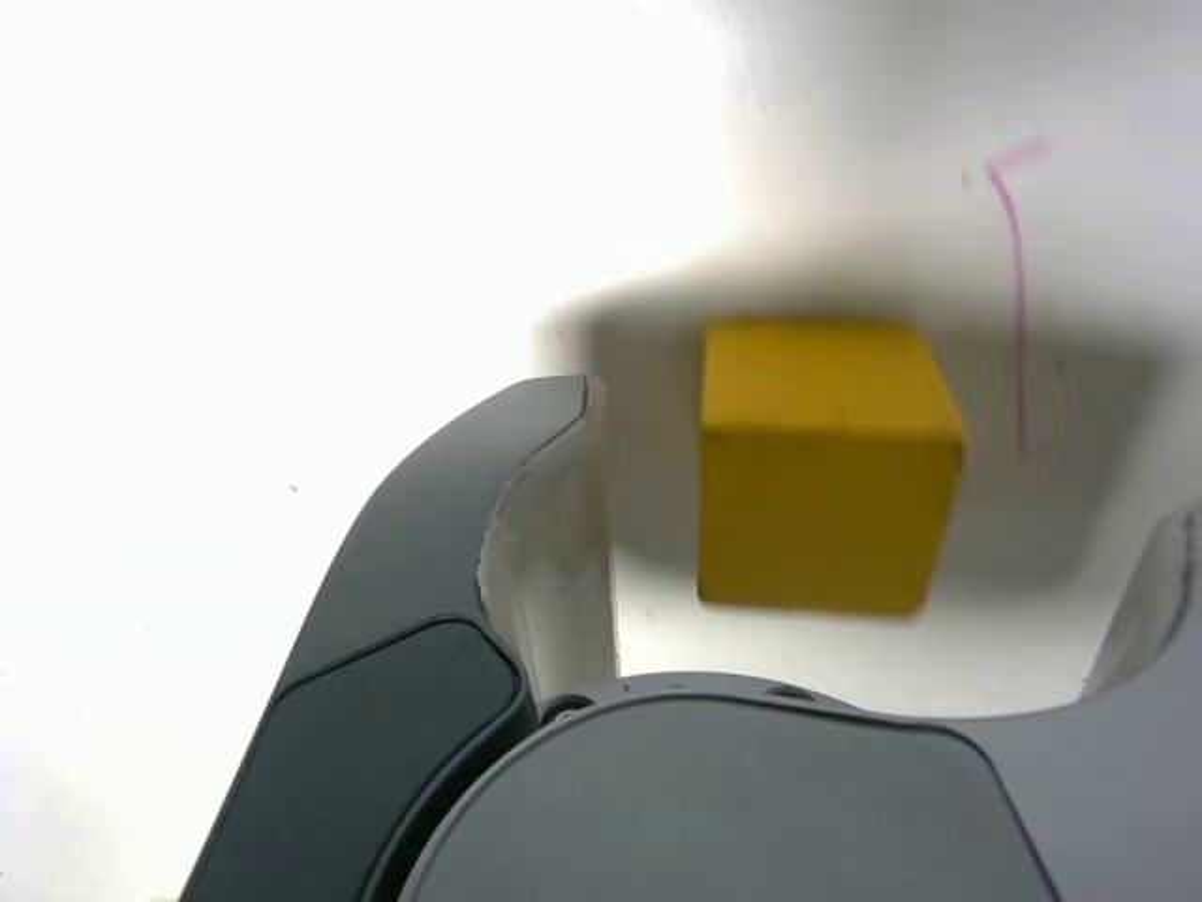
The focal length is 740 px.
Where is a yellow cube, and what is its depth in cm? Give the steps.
Position in the image: (832, 431)
Edges: (704, 460), (959, 472)
Apparent span = √((959 − 704)² + (472 − 460)²) = 255 px
True span ≈ 4.0 cm
Distance from the camera = focal length × true span / apparent span = 740 × 4.0 / 255 = 11.6 cm
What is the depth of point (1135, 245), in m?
0.126
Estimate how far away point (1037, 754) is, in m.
0.054
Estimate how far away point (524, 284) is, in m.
0.148
